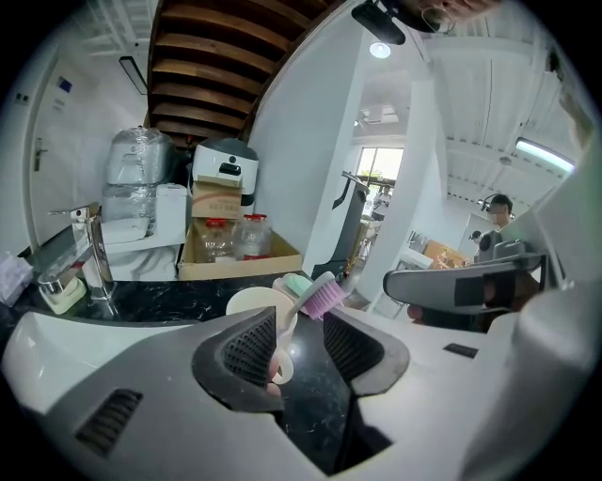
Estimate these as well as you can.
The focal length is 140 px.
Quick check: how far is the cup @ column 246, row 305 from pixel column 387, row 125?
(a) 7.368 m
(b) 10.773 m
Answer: (a)
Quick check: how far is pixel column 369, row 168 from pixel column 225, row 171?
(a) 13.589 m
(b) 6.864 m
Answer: (b)
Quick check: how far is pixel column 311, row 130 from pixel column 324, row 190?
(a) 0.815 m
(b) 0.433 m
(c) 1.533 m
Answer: (b)
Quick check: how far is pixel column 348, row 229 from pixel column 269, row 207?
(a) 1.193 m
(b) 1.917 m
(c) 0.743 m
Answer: (c)
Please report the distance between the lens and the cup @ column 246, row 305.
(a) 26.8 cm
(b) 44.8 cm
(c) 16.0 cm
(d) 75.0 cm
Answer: (c)
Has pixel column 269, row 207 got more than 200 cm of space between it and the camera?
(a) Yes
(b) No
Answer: (b)
